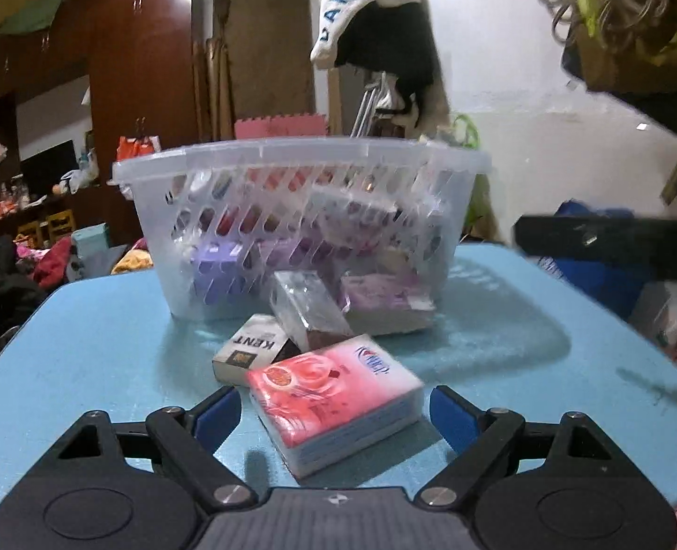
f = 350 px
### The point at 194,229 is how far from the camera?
22.2 cm

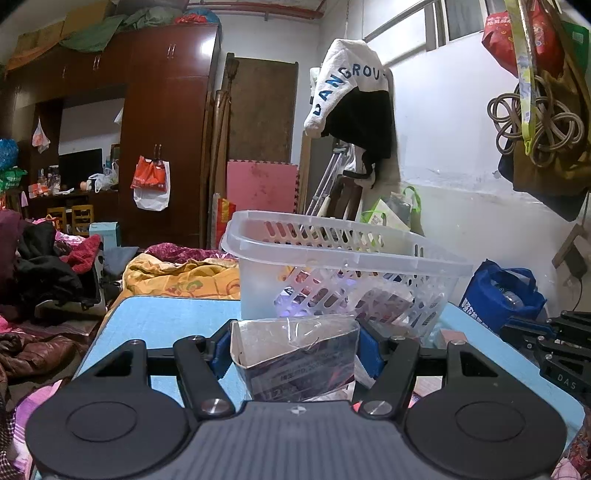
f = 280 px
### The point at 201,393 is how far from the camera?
6.3 cm

